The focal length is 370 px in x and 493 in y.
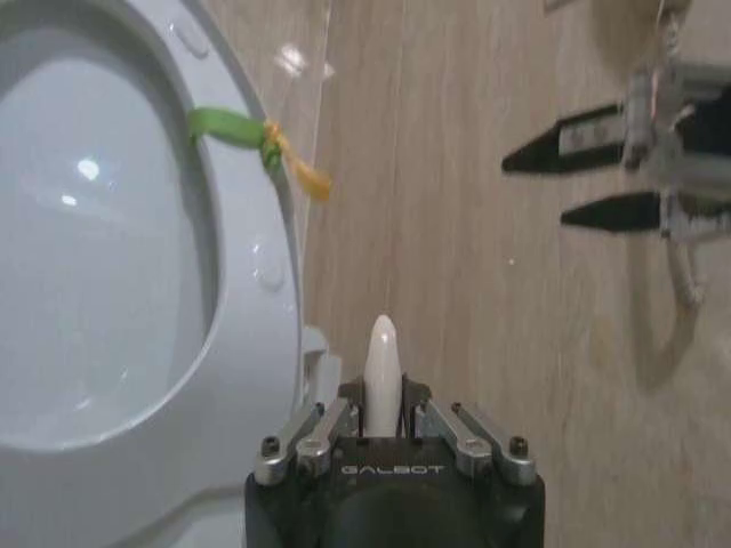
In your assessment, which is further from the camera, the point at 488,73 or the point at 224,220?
the point at 488,73

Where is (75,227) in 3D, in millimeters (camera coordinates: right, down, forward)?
(-249, -33, 315)

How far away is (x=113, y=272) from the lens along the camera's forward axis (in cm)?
32.8

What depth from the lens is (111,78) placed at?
1.192 feet

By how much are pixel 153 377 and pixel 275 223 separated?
16.3 centimetres

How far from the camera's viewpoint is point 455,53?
71.5 centimetres

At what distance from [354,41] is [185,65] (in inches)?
25.25

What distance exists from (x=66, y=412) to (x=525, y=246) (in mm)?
551

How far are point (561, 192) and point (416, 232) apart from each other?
0.825 feet

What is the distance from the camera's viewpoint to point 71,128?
0.329 meters

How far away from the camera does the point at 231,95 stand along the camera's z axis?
16.34 inches

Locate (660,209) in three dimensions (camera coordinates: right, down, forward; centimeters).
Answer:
(20.7, -3.7, 25.5)

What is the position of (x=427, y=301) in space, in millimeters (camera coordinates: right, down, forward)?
(107, 30, 648)

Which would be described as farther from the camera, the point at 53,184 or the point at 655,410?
the point at 655,410

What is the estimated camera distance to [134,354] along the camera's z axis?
12.74 inches

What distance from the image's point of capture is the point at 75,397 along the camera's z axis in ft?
0.911

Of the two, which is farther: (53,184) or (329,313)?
(329,313)

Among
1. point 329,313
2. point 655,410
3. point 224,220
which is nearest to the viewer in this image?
point 224,220

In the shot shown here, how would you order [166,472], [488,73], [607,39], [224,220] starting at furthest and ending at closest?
1. [488,73]
2. [607,39]
3. [224,220]
4. [166,472]

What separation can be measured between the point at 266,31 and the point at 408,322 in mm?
599

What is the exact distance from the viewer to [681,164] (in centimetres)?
16.1

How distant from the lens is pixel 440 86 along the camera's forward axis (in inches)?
28.48
